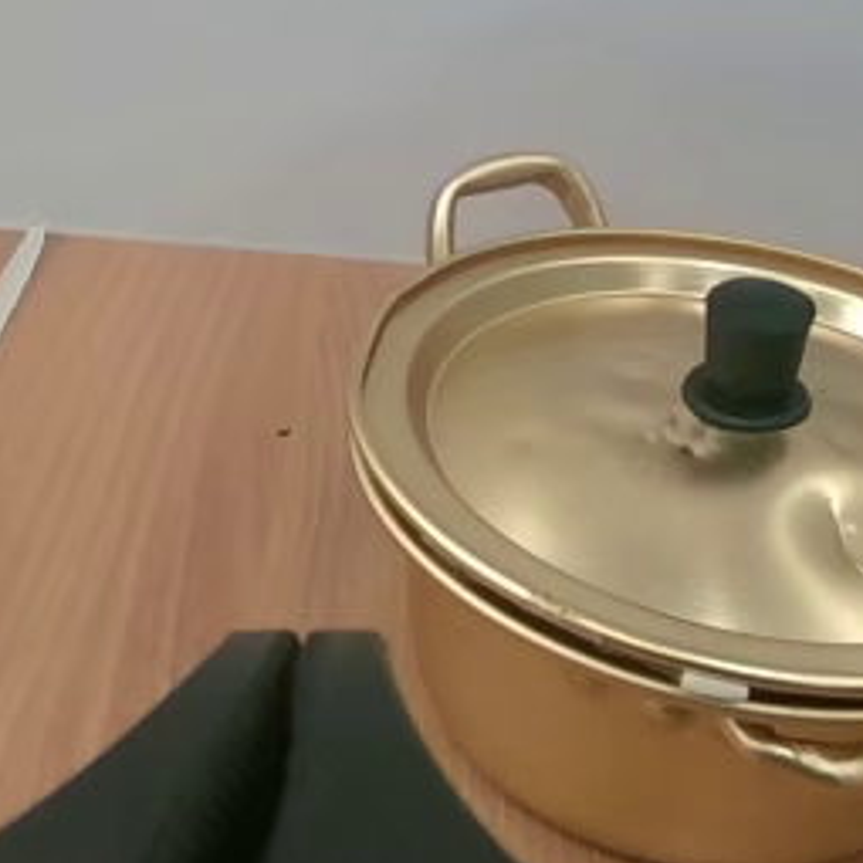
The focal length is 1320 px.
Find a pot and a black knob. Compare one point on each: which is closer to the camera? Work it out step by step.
Pot: pixel (773, 546), depth ≈ 24.9 cm
Black knob: pixel (749, 394), depth ≈ 27.4 cm
Depths: 24.9 < 27.4
Closer: pot
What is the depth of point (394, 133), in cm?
47.0
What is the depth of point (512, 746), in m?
0.267
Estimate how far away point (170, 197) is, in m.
0.486
